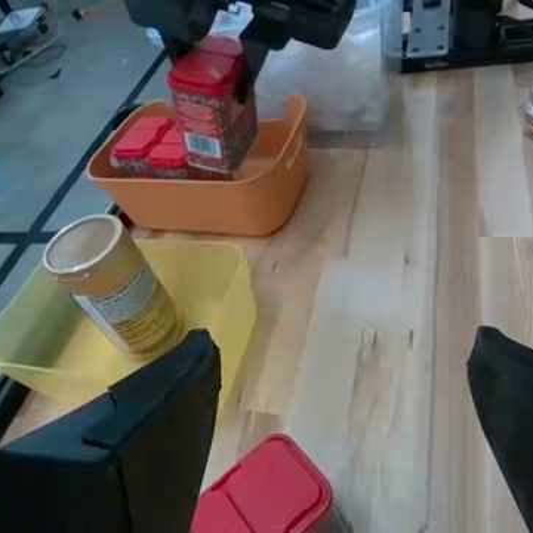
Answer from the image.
end effector tip to the lid seen at x=203, y=74 distance (mm): 297
measured fingertip distance to the orange tray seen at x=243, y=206 (mm): 343
planar end effector move to the red boxy tin seen at x=216, y=120 (mm; positive means right and up): [-74, 39]
the red boxy tin seen at x=216, y=120 forward separation from the jaw tips along the tool axis (mm): 284
